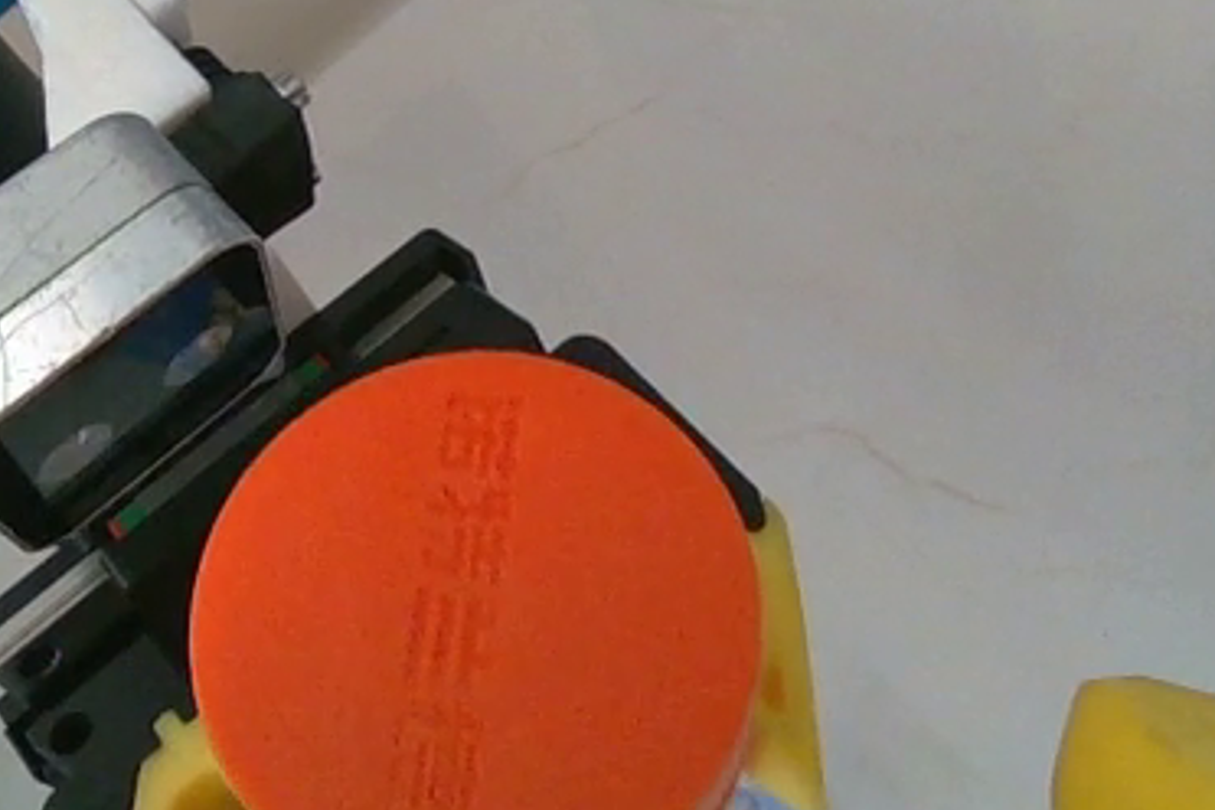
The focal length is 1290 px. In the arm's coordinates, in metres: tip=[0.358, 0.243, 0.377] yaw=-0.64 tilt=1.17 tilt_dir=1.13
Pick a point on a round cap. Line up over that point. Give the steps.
Round cap: at (481, 615)
Spot straight below the gripper: (549, 770)
Gap right in the picture ≈ -0.005 m
Gap up in the picture ≈ 0.012 m
Picture right, in the arm's axes = (cos(yaw), sin(yaw)) = (cos(-0.64), sin(-0.64)) = (0.802, -0.597)
Picture up, in the arm's axes = (-sin(yaw), cos(yaw)) = (0.597, 0.802)
Move = gap right × picture right + gap up × picture up = -0.005 × (0.802, -0.597) + 0.012 × (0.597, 0.802) = (0.003, 0.013) m
Goal = tip + move = (0.358, 0.243) + (0.003, 0.013) = (0.361, 0.256) m
Length of the move = √(0.003² + 0.013²) = 0.013 m
Already lined up (within 0.02 m)? 0.013 < 0.02, so yes
